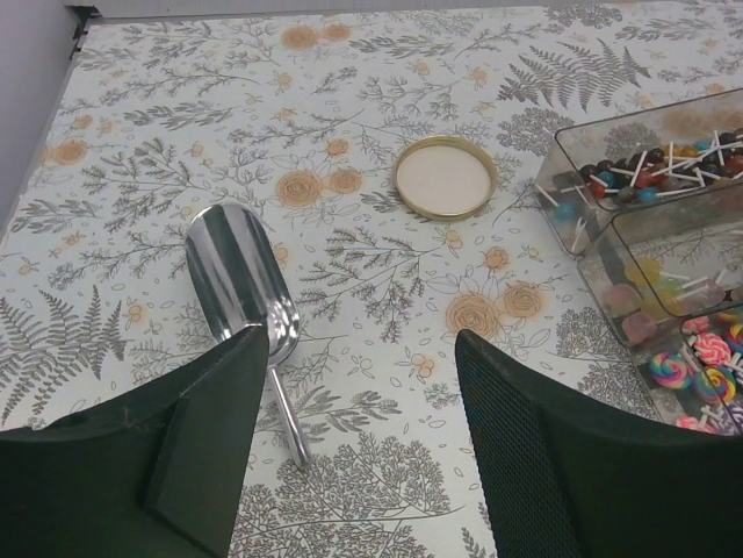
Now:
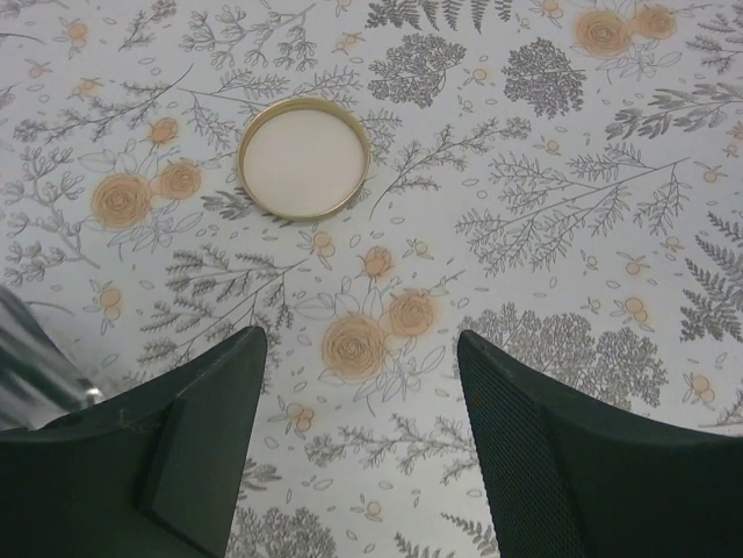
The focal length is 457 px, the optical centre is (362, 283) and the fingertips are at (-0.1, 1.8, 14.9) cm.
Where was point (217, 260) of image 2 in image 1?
[367, 239]
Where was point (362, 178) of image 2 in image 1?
[488, 197]
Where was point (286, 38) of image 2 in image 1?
[435, 100]
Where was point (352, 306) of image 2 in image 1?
[473, 287]
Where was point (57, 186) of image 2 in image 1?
[252, 173]
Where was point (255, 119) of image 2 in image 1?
[409, 146]
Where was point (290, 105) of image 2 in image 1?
[438, 140]
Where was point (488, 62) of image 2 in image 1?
[592, 132]
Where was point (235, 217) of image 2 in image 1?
[384, 211]
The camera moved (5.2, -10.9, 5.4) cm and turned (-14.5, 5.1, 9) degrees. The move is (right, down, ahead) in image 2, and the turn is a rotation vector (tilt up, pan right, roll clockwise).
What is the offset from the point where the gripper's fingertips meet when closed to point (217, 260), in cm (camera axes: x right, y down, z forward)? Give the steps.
Match in image 1: (367, 239)
Lens distortion: small
Without the rotation = (367, 239) rotated by (14.5, -5.1, -9) degrees = (308, 120)
Disparity in y = 120 - 260 = -140 px
Pixels from centre = 120 - 283 = -163 px
Depth = (focal length × move down - pixels from centre × move ahead) / disparity = (457 × (-10.9) - (-163) × 5.4) / (-140) = (-4981.3 - (-880.2)) / (-140) = -4101.1 / (-140) = 29.3 cm
Right of the camera = (x - centre x) × depth / focal length = (217 - 362) × 29.3 / 457 = -9.3 cm
Down from the camera = (y - centre y) × depth / focal length = (260 - 283) × 29.3 / 457 = -1.5 cm
Offset = (right, down, depth) - fingertips = (-9.3, -1.5, 29.3) - (-0.1, 1.8, 14.9) = (-9.2, -3.3, 14.4) cm
Between the fingers? no
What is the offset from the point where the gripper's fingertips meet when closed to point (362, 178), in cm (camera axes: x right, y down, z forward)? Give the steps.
Match in image 1: (488, 197)
Lens distortion: small
Without the rotation = (488, 197) rotated by (14.5, -5.1, -9) degrees = (429, 54)
Disparity in y = 54 - 178 = -124 px
Pixels from centre = 54 - 283 = -229 px
Depth = (focal length × move down - pixels from centre × move ahead) / disparity = (457 × (-10.9) - (-229) × 5.4) / (-124) = (-4981.3 - (-1236.6)) / (-124) = -3744.7 / (-124) = 30.2 cm
Right of the camera = (x - centre x) × depth / focal length = (362 - 362) × 30.2 / 457 = 0.0 cm
Down from the camera = (y - centre y) × depth / focal length = (178 - 283) × 30.2 / 457 = -6.9 cm
Offset = (right, down, depth) - fingertips = (0.0, -6.9, 30.2) - (-0.1, 1.8, 14.9) = (0.1, -8.7, 15.3) cm
Between the fingers? no
